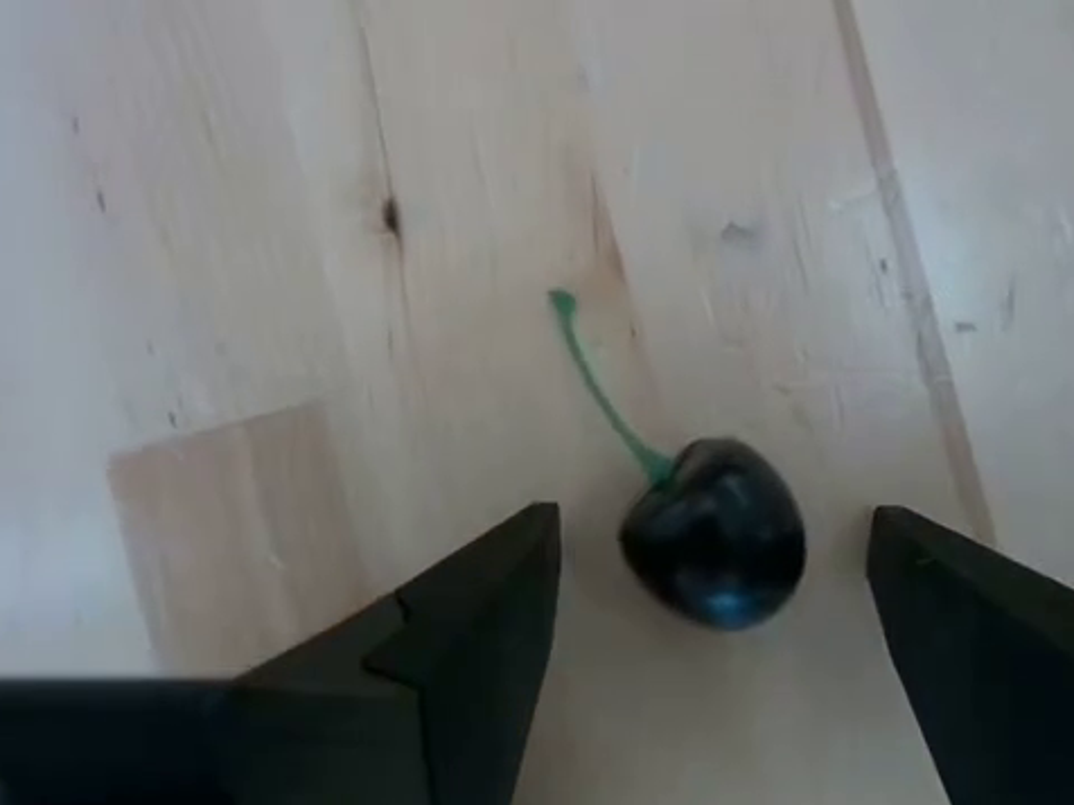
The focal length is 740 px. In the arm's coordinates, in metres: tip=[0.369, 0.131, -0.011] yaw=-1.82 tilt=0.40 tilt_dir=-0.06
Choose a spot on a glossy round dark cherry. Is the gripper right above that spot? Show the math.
Glossy round dark cherry: pixel (711, 537)
Where the gripper would land: (719, 534)
Error right in the image ≈ -0.001 m
Error up in the image ≈ 0.000 m
Image right, in the arm's axes = (cos(yaw), sin(yaw)) = (cos(-1.82), sin(-1.82)) = (-0.247, -0.969)
Image up, in the arm's axes = (-sin(yaw), cos(yaw)) = (0.969, -0.247)
Move = error right · image right + error up · image up = -0.001 · (-0.247, -0.969) + 0.000 · (0.969, -0.247) = (0.000, 0.001) m
Goal = tip + move = (0.369, 0.131) + (0.000, 0.001) = (0.369, 0.132) m
Length of the move = √(0.000² + 0.001²) = 0.001 m
Lined up (within 0.02 m)? 0.001 < 0.02, so yes
